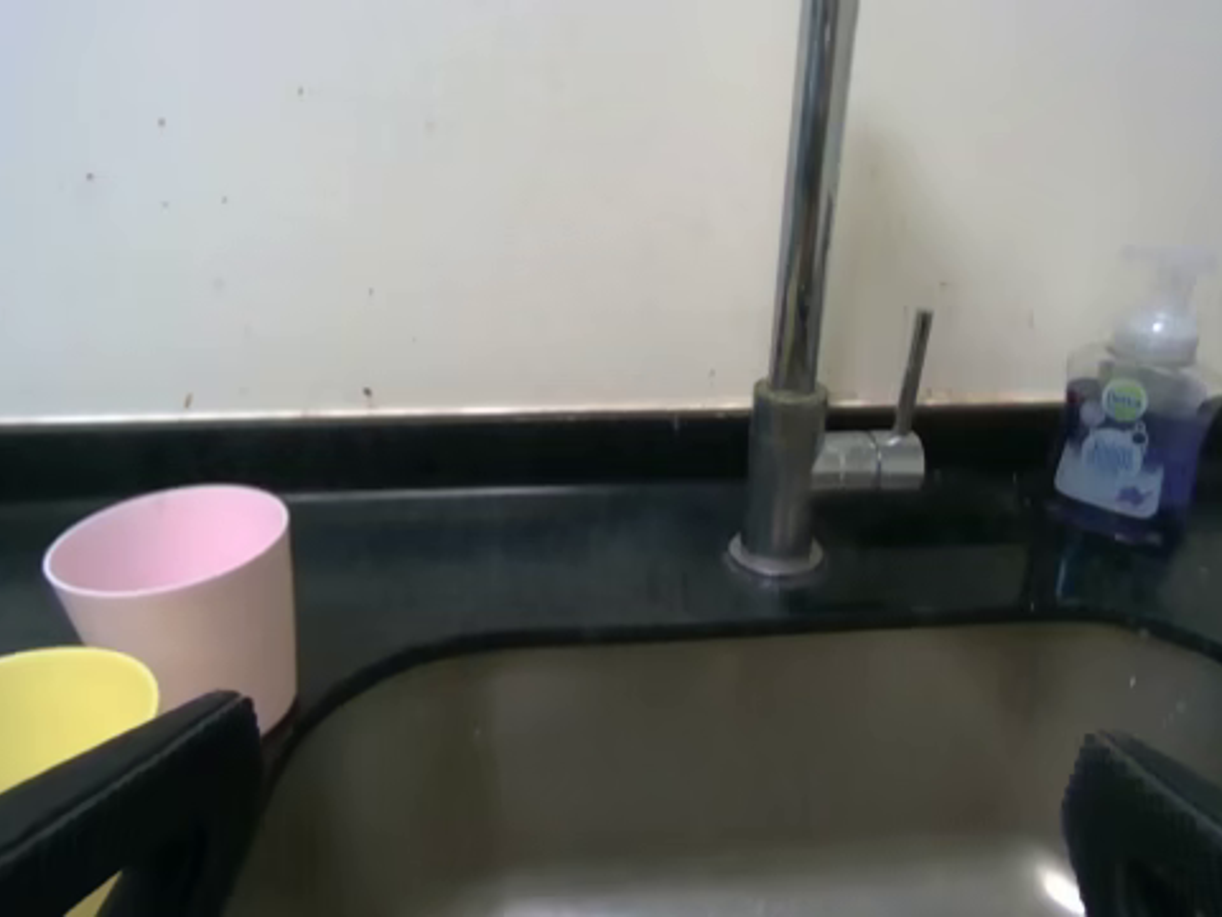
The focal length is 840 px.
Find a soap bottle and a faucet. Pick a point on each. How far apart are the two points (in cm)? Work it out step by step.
Soap bottle: at (1144, 398), depth ≈ 45.0 cm
Faucet: at (805, 459), depth ≈ 40.9 cm
Offset in the image plane ≈ 19.4 cm
Depth offset = 45.0 - 40.9 = 4.1 cm
Total distance = √(offset in the image plane² + depth offset²) = √(19.4² + 4.1²) = 19.8 cm
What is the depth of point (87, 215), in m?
0.418
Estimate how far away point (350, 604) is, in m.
0.392
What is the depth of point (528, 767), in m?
0.397
